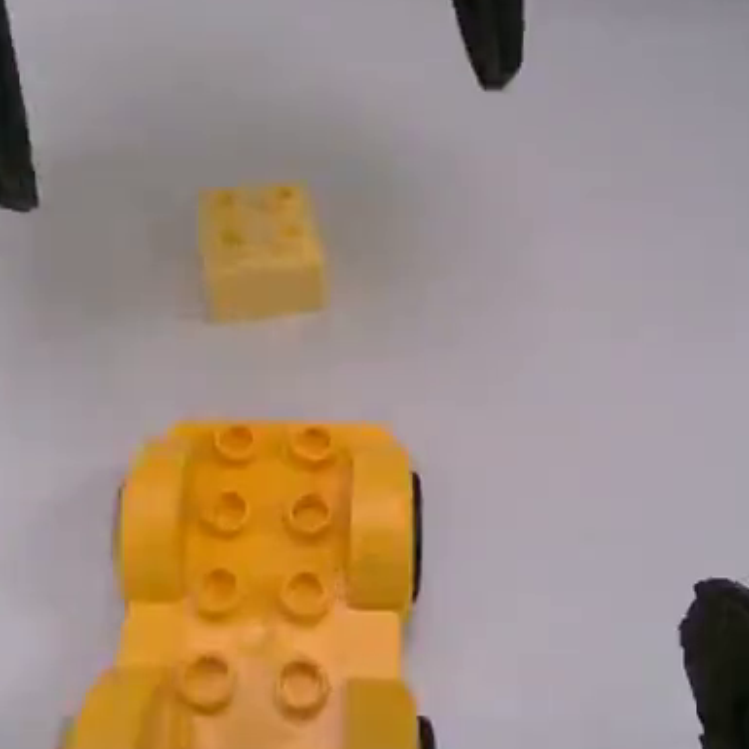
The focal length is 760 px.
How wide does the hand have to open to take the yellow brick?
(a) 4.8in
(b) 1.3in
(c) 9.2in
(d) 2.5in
(b) 1.3in
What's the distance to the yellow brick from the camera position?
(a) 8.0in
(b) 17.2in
(a) 8.0in
